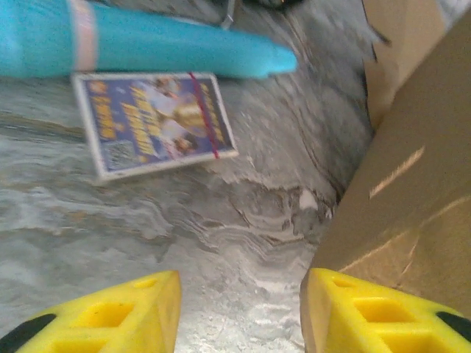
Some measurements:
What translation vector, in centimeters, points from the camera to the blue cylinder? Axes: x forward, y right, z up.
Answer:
[15.9, -5.7, 7.6]
